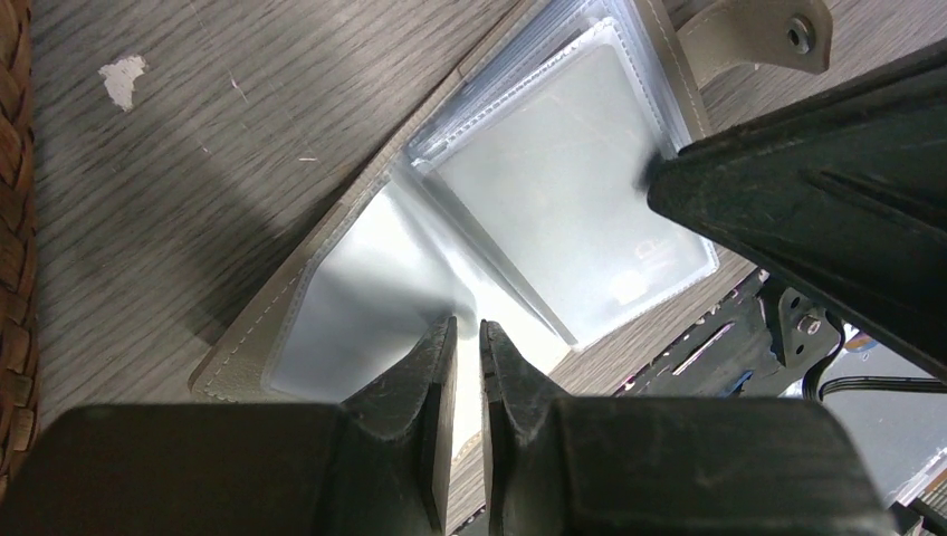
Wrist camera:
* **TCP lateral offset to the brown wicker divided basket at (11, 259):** 7.5 centimetres to the left
